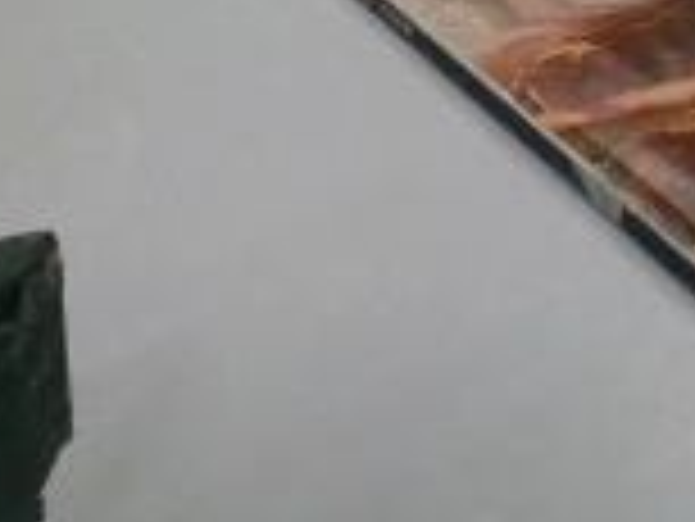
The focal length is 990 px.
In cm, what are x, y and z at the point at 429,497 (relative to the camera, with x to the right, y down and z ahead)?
(1.2, 3.5, 14.8)

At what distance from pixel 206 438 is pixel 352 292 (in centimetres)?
3.7

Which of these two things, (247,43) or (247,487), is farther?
(247,43)

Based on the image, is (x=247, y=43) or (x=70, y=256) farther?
(x=247, y=43)

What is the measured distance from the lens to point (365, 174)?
0.621 ft

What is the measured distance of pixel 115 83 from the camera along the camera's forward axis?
0.197 meters

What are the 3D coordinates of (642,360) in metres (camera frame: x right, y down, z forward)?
(0.050, 0.017, 0.168)

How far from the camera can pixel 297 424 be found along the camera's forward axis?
153 millimetres

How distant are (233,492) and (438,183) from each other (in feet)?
0.245

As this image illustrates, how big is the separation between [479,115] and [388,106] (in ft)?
0.062

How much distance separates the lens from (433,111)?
203 mm

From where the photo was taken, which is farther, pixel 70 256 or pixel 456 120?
pixel 456 120

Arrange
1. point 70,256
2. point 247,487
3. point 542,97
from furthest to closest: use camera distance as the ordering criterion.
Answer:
point 542,97, point 70,256, point 247,487

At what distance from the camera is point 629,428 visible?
160mm

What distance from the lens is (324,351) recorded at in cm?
16.2

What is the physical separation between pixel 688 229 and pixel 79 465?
0.114 metres

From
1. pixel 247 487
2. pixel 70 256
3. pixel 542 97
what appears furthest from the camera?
pixel 542 97

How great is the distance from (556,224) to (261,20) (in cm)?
8.0

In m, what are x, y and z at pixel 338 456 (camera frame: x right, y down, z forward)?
(-0.002, 0.030, 0.150)

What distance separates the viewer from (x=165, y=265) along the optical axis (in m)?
0.170

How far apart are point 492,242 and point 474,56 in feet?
0.154

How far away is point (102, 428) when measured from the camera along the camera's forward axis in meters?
0.148

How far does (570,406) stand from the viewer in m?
0.161
